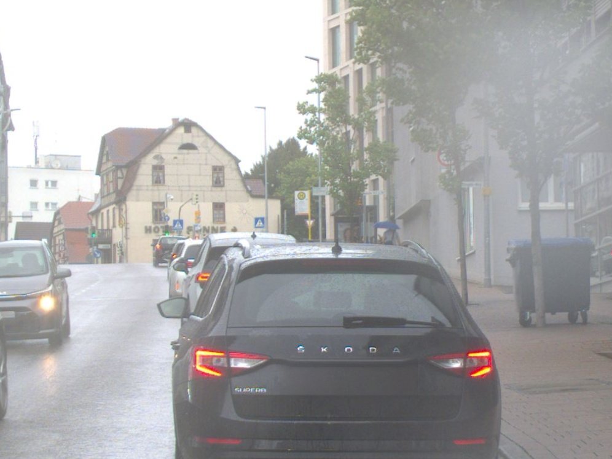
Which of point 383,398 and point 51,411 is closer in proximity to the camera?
point 383,398

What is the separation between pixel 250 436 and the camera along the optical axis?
1041 centimetres

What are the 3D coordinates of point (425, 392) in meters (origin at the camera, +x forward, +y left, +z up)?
(10.33, -0.58, -0.80)

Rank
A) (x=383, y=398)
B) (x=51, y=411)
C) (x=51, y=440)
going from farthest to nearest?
(x=51, y=411)
(x=51, y=440)
(x=383, y=398)

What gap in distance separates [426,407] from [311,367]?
23.7 inches

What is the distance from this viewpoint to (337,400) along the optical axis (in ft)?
34.1

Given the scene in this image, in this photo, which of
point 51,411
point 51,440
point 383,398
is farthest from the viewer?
point 51,411

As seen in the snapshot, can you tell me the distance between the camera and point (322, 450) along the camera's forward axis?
10.4m

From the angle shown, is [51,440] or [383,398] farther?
[51,440]

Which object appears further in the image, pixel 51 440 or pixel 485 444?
pixel 51 440

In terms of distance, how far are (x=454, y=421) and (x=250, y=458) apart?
1027 millimetres

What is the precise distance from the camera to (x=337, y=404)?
1042 centimetres

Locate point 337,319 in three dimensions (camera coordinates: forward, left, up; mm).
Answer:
(10513, -156, -445)

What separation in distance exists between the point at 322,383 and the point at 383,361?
0.32m

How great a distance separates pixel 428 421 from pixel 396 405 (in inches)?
8.5

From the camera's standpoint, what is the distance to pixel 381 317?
10524mm

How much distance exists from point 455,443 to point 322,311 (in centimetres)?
93

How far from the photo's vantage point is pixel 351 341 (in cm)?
1046

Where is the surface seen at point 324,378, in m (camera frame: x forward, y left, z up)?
(10.44, -0.09, -0.73)

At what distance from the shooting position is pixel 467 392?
10.5 metres

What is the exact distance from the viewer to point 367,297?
34.3 feet

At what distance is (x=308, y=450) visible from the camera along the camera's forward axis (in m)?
10.4

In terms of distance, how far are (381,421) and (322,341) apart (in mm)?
490
